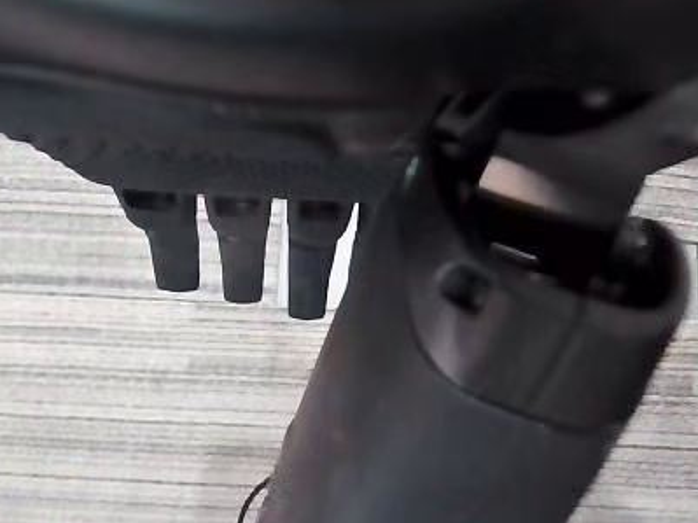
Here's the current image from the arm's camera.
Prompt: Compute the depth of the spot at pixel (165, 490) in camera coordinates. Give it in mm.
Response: The spot at pixel (165, 490) lies at roughly 548 mm from the camera.

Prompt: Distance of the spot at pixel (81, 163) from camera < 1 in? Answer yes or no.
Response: no

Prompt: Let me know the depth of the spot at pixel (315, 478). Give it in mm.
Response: From the lens, the spot at pixel (315, 478) is about 85 mm away.

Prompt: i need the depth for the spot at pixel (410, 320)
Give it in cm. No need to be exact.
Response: Seen from the camera, the spot at pixel (410, 320) lies at a depth of 7 cm.

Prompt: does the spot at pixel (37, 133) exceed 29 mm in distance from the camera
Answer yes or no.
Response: yes

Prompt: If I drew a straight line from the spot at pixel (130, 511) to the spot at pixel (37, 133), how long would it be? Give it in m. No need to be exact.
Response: Between the spot at pixel (130, 511) and the spot at pixel (37, 133), the distance is 0.59 m.

